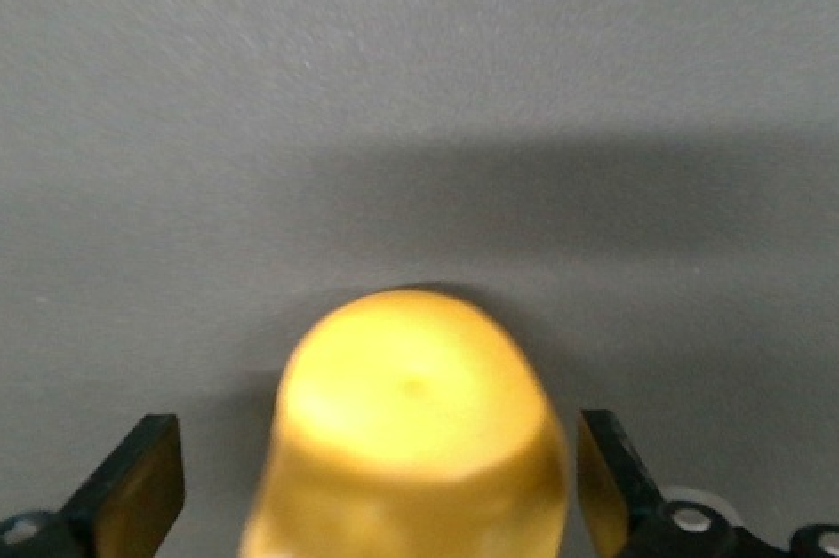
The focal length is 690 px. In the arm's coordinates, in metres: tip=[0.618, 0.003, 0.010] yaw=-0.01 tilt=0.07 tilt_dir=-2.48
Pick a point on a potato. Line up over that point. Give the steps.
Potato: at (411, 448)
Where the gripper would land: (381, 458)
Error right in the picture ≈ 0.010 m
Error up in the picture ≈ 0.015 m
Picture right, in the arm's axes = (cos(yaw), sin(yaw)) = (cos(-0.01), sin(-0.01)) = (1.000, -0.010)
Picture up, in the arm's axes = (-sin(yaw), cos(yaw)) = (0.010, 1.000)
Move = error right × picture right + error up × picture up = 0.010 × (1.000, -0.010) + 0.015 × (0.010, 1.000) = (0.010, 0.015) m
Target = tip + move = (0.618, 0.003) + (0.010, 0.015) = (0.628, 0.018) m
Length of the move = √(0.010² + 0.015²) = 0.018 m
Lined up before the move (within 0.02 m)? 0.018 < 0.02, so yes
